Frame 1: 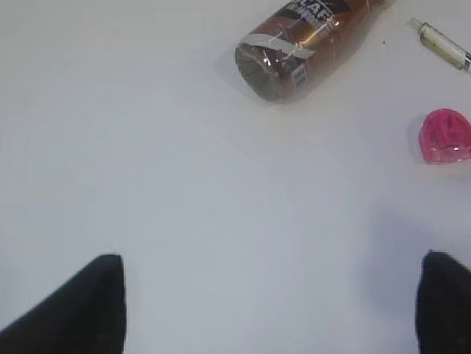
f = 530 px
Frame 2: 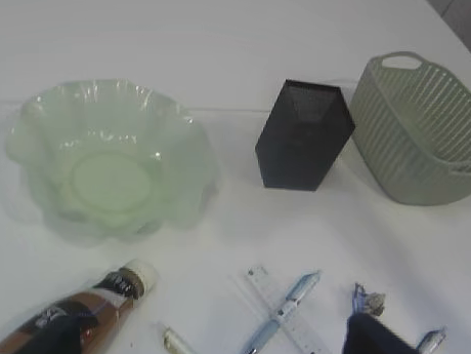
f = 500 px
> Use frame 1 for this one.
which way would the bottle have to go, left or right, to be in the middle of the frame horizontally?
left
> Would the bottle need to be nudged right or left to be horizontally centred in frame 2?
right
